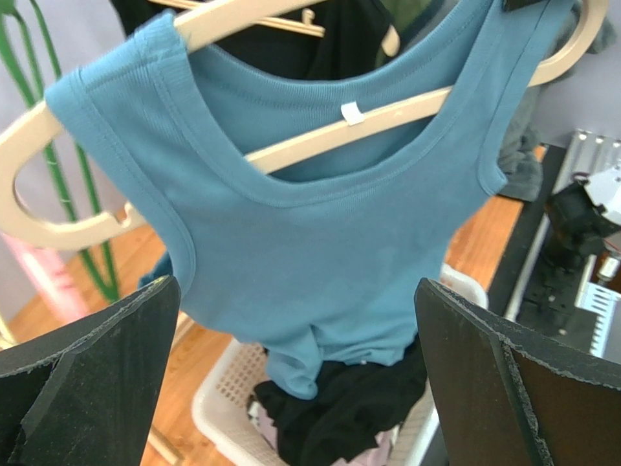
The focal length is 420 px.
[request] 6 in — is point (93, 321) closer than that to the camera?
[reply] Yes
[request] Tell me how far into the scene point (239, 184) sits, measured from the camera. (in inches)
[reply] 10.6
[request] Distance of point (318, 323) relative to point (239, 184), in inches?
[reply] 7.7
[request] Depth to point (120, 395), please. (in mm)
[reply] 99
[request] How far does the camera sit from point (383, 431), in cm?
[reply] 48.6
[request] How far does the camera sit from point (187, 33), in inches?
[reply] 8.3
